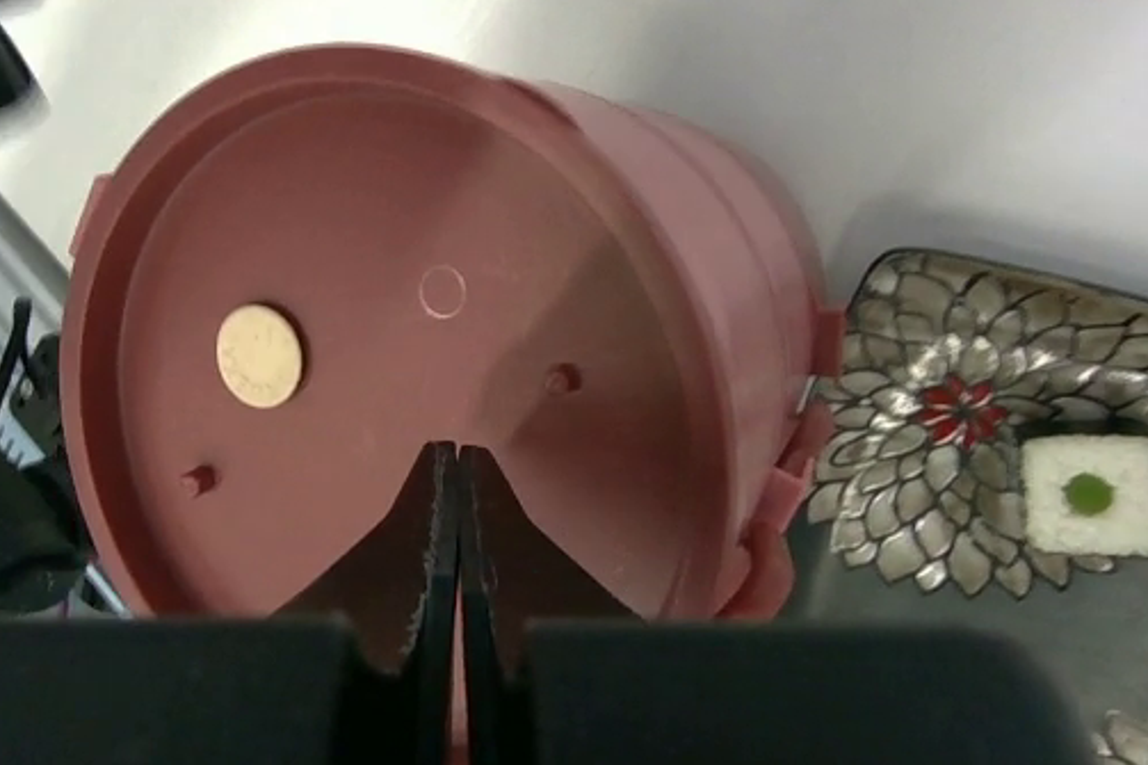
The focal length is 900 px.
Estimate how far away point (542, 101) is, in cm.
14.2
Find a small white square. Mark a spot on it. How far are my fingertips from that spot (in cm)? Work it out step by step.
Where the fingertips would meet: at (457, 462), depth: about 14.9 cm
Small white square: at (1135, 519), depth: about 28.4 cm
Ahead = object depth - fingertip depth = 28.4 - 14.9 = 13.5 cm
Right of the fingertips: about 21.6 cm
Down from the fingertips: about 3.7 cm
Straight-line distance = sqrt(ahead^2 + right^2 + down^2) = sqrt(13.5^2 + 21.6^2 + 3.7^2) = 25.7 cm
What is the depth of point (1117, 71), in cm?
29.1
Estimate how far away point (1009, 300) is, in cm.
29.9
